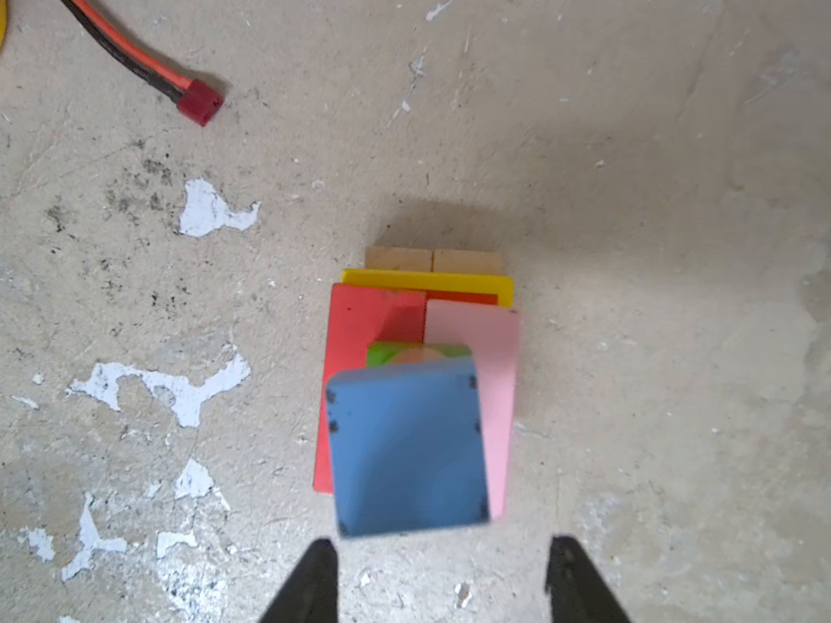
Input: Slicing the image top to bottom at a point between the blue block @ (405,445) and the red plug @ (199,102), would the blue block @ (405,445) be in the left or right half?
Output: right
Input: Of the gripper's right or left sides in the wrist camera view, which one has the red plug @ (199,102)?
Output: left
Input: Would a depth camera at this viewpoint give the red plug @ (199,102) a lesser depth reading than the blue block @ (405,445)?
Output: no
